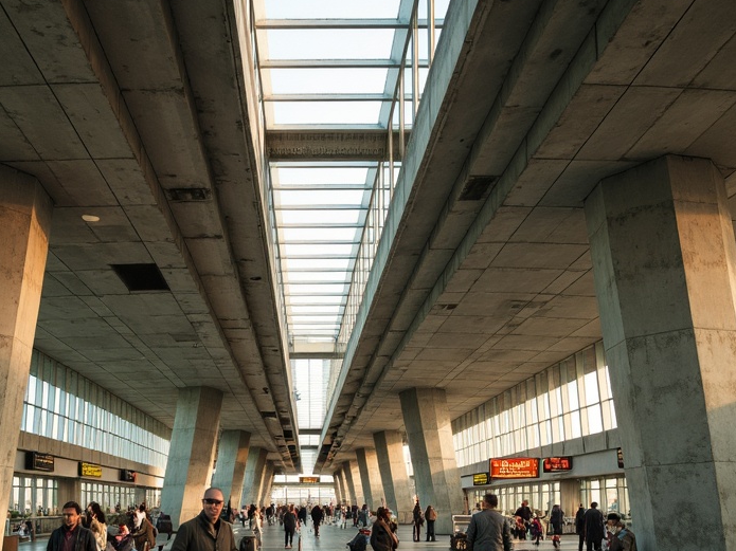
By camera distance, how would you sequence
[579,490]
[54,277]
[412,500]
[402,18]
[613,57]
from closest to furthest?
[613,57] → [402,18] → [54,277] → [579,490] → [412,500]

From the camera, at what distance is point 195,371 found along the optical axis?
36533 mm

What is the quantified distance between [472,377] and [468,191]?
82.2 feet

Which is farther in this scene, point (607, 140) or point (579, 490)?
point (579, 490)

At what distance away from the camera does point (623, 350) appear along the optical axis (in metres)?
15.7

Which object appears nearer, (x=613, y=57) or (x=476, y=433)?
(x=613, y=57)

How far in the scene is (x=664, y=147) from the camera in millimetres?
15267

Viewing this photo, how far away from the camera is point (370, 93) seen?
71.2ft

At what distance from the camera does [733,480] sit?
14178 millimetres

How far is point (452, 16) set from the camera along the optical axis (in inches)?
526

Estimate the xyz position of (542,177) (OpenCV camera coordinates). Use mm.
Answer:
(3226, -1822, 16174)

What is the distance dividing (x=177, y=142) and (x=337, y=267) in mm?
21615

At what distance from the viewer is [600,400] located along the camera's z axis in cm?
3642

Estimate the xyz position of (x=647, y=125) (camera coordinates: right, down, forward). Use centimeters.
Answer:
(449, -242, 1423)

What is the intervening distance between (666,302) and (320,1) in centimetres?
894

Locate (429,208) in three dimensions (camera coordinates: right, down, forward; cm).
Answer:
(137, -151, 1951)

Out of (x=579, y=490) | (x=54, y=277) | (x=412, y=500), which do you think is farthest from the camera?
(x=412, y=500)

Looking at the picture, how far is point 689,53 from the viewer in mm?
12024

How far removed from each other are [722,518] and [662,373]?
100.0 inches

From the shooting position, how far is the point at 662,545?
1463 centimetres

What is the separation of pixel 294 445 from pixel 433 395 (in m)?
34.8

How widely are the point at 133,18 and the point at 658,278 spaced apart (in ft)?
32.1

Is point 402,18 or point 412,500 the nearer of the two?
point 402,18
